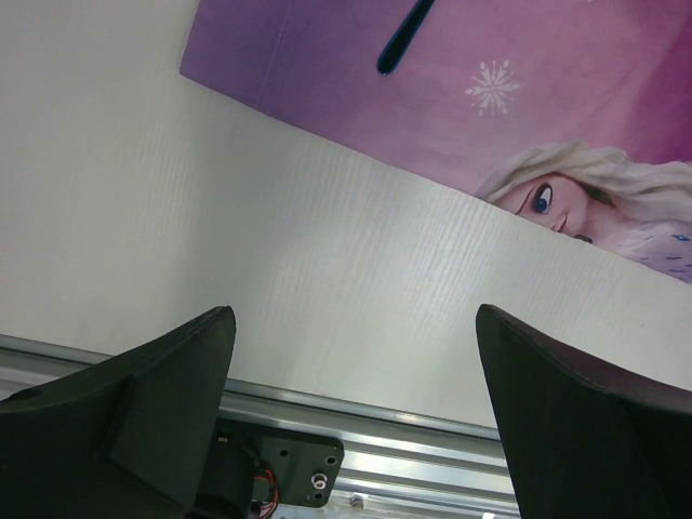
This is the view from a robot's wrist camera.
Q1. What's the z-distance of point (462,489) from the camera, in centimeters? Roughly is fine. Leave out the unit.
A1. 38

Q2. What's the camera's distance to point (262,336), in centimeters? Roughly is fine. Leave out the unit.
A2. 31

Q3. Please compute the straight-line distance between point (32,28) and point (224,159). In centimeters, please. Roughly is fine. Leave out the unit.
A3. 12

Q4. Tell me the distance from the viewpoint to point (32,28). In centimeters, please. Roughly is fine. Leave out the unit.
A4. 24

